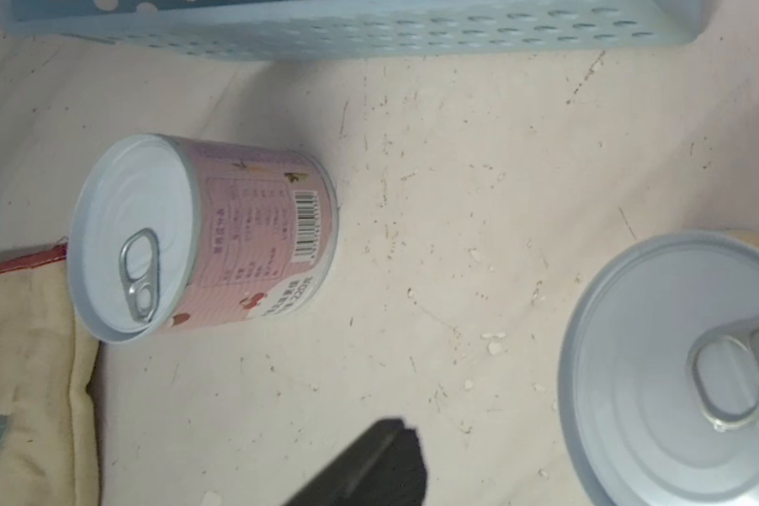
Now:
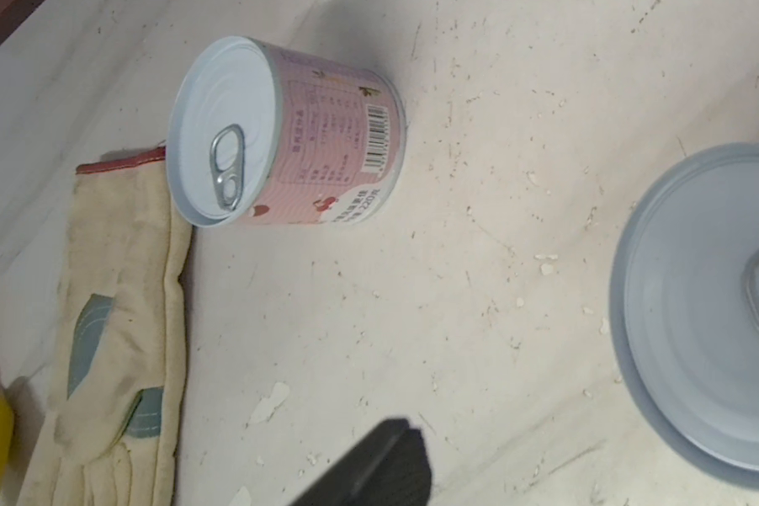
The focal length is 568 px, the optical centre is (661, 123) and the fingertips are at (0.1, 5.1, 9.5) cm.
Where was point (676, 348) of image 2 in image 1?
[626, 439]
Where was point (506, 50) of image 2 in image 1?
[440, 125]
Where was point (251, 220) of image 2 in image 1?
[169, 329]
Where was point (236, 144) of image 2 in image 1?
[149, 250]
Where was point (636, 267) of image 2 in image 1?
[584, 356]
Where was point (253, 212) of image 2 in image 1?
[172, 321]
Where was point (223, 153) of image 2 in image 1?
[134, 260]
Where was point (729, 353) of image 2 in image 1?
[679, 440]
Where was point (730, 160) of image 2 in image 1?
[669, 248]
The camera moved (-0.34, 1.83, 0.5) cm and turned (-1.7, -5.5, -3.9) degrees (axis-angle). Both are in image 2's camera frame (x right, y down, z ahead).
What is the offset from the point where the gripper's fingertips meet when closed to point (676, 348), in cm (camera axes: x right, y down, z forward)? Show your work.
In image 1: (626, 439)
Lens distortion: small, but non-square pixels can throw off triangulation
Depth by eye ~ 14.4 cm
Right of the camera ~ 0.4 cm
Down from the camera ~ 5.3 cm
From the fingertips = (right, down, depth) - fingertips = (0.4, 5.3, 14.4) - (0.1, 5.1, 9.5) = (0.3, 0.2, 4.9) cm
Between the fingers? no
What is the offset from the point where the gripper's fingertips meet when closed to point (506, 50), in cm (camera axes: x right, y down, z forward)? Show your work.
In image 1: (440, 125)
Lens distortion: small, but non-square pixels can throw off triangulation
Depth by eye ~ 26.0 cm
Right of the camera ~ -7.1 cm
Down from the camera ~ -3.1 cm
From the fingertips = (right, down, depth) - fingertips = (-7.1, -3.1, 26.0) - (0.1, 5.1, 9.5) = (-7.2, -8.2, 16.5) cm
Between the fingers? no
